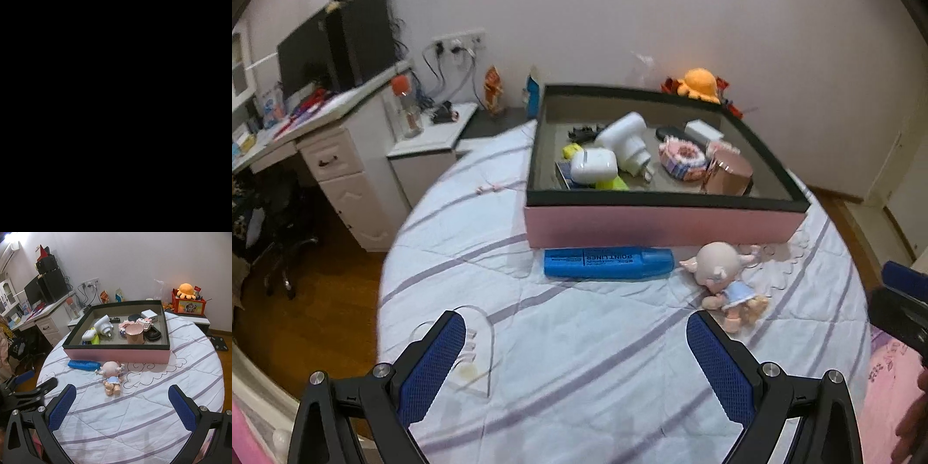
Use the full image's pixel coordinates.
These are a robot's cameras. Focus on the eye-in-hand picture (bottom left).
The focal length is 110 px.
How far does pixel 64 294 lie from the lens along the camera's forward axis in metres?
1.090

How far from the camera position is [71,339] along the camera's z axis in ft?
1.081

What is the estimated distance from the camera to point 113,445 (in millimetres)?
139

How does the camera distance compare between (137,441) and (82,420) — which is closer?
(137,441)

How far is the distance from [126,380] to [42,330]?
1232 millimetres

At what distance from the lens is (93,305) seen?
133.2 cm

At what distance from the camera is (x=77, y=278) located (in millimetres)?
1092

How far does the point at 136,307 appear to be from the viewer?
39.2 centimetres

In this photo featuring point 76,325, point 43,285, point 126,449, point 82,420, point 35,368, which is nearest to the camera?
point 126,449

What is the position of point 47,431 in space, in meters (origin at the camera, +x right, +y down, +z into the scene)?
(-0.043, 0.049, 0.042)

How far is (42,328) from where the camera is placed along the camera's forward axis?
104.0 centimetres

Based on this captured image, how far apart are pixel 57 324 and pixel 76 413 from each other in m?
1.040

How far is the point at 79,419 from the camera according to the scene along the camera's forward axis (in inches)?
7.52

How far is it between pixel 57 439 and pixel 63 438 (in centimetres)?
2.1

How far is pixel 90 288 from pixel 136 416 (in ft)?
4.399

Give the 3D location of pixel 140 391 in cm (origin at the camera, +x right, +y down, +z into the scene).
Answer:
(4.9, 8.9, 20.9)

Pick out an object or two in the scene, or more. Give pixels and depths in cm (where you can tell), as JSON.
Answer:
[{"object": "flat black case", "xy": [153, 335], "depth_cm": 28.8}, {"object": "orange plush octopus", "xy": [186, 290], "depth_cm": 74.1}, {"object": "black monitor", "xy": [32, 292]}, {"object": "light blue dress", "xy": [112, 378], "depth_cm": 22.3}, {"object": "small white cube charger", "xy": [149, 315], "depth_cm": 34.4}]

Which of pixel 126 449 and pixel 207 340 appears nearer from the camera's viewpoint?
pixel 126 449
